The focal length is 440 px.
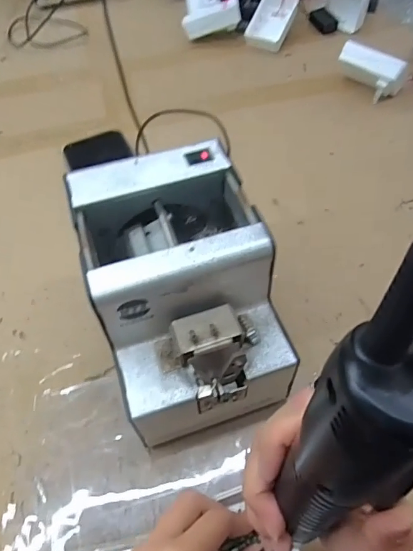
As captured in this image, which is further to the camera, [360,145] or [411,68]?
[411,68]

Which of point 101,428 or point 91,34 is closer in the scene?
point 101,428

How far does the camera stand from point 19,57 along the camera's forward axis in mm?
697

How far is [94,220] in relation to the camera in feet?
1.094

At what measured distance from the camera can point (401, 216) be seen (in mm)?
490

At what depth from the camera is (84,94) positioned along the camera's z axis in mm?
633

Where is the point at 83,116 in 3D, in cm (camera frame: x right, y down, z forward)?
(-17.0, -21.9, 61.0)

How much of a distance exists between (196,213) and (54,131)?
326mm

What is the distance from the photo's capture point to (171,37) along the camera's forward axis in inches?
27.79

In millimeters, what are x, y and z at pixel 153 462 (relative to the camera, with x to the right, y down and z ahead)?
(-42, 148, 351)

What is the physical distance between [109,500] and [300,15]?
744mm

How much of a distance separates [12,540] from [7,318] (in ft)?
0.631

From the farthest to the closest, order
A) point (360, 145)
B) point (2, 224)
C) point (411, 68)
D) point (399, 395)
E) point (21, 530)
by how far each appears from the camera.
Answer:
point (411, 68) → point (360, 145) → point (2, 224) → point (21, 530) → point (399, 395)

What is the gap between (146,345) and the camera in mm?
321

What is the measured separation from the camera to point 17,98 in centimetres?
63.2

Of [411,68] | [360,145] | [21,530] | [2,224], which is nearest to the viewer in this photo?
[21,530]

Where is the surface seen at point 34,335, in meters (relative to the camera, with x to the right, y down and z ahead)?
(-0.163, 0.057, 0.420)

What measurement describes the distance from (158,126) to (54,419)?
1.281ft

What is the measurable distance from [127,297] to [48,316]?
0.608ft

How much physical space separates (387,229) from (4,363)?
1.348ft

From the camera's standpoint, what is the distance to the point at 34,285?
459mm

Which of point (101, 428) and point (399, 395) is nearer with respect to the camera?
point (399, 395)

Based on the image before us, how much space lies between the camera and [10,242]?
492mm
